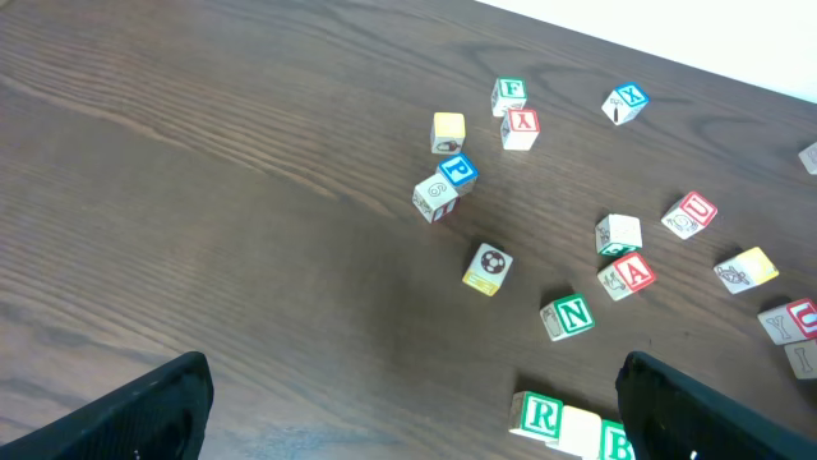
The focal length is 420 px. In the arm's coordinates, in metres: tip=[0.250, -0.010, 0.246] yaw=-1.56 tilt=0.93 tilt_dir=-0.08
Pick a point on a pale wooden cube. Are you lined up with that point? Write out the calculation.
Pale wooden cube: pixel (747, 270)
Going straight down, the gripper lands at: (372, 420)
Error right in the image ≈ 0.336 m
Error up in the image ≈ 0.126 m
Image right, in the arm's axes = (cos(yaw), sin(yaw)) = (cos(-1.56), sin(-1.56)) = (0.011, -1.000)
Image up, in the arm's axes = (-sin(yaw), cos(yaw)) = (1.000, 0.011)
Move = error right · image right + error up · image up = 0.336 · (0.011, -1.000) + 0.126 · (1.000, 0.011) = (0.130, -0.335) m
Target = tip + move = (0.250, -0.010) + (0.130, -0.335) = (0.380, -0.345) m
Length of the move = √(0.130² + (-0.335)²) = 0.359 m
Lined up (within 0.02 m)? 0.359 ≥ 0.02, so no
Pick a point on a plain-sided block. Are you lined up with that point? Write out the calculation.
Plain-sided block: pixel (617, 229)
Going straight down, the gripper lands at: (372, 420)
Error right in the image ≈ 0.217 m
Error up in the image ≈ 0.162 m
Image right, in the arm's axes = (cos(yaw), sin(yaw)) = (cos(-1.56), sin(-1.56)) = (0.011, -1.000)
Image up, in the arm's axes = (-sin(yaw), cos(yaw)) = (1.000, 0.011)
Move = error right · image right + error up · image up = 0.217 · (0.011, -1.000) + 0.162 · (1.000, 0.011) = (0.164, -0.215) m
Target = tip + move = (0.250, -0.010) + (0.164, -0.215) = (0.414, -0.225) m
Length of the move = √(0.164² + (-0.215)²) = 0.270 m
Lined up (within 0.02 m)? 0.270 ≥ 0.02, so no
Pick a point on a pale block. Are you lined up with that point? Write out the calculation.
Pale block: pixel (435, 197)
Going straight down, the gripper lands at: (372, 420)
Error right in the image ≈ 0.048 m
Error up in the image ≈ 0.185 m
Image right, in the arm's axes = (cos(yaw), sin(yaw)) = (cos(-1.56), sin(-1.56)) = (0.011, -1.000)
Image up, in the arm's axes = (-sin(yaw), cos(yaw)) = (1.000, 0.011)
Move = error right · image right + error up · image up = 0.048 · (0.011, -1.000) + 0.185 · (1.000, 0.011) = (0.186, -0.046) m
Target = tip + move = (0.250, -0.010) + (0.186, -0.046) = (0.436, -0.056) m
Length of the move = √(0.186² + (-0.046)²) = 0.192 m
Lined up (within 0.02 m)? 0.192 ≥ 0.02, so no
